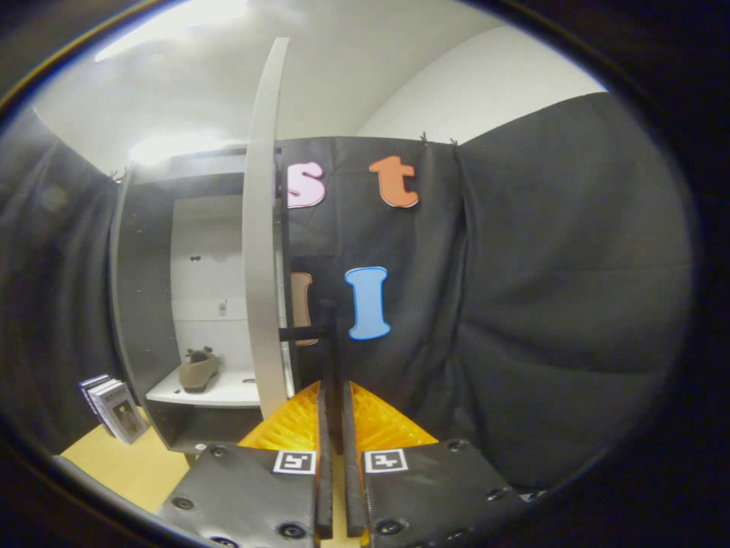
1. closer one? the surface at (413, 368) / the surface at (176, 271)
The surface at (176, 271), by the look of it.
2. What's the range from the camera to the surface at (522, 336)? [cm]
It's about 72.8 cm away.
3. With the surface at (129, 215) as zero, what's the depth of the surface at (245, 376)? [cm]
Just about 19.0 cm.
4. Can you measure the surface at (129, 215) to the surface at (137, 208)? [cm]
About 4.4 cm, straight-line.
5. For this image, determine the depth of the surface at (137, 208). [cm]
Looks like 36.9 cm.
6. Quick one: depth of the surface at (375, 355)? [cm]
The depth is 96.7 cm.
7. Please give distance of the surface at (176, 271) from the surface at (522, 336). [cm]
roughly 116.9 cm
